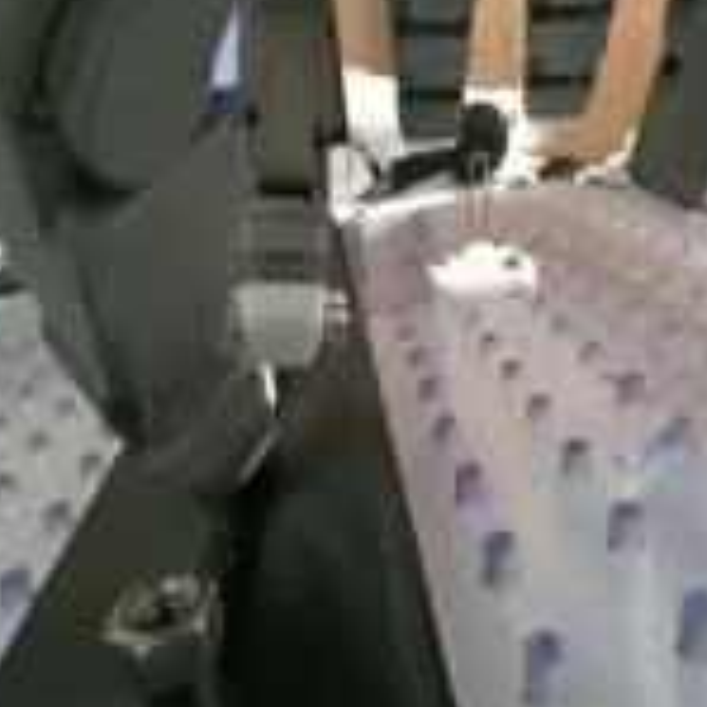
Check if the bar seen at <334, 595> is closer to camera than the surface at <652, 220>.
Yep
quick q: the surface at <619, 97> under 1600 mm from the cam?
Nope
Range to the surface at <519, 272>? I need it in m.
Roughly 0.257 m
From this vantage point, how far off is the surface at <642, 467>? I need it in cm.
Roughly 13.2 cm
